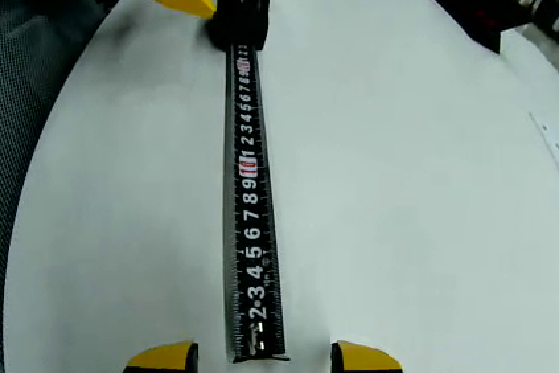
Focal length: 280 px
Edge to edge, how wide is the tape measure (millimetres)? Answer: 25
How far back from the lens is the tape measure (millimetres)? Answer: 129
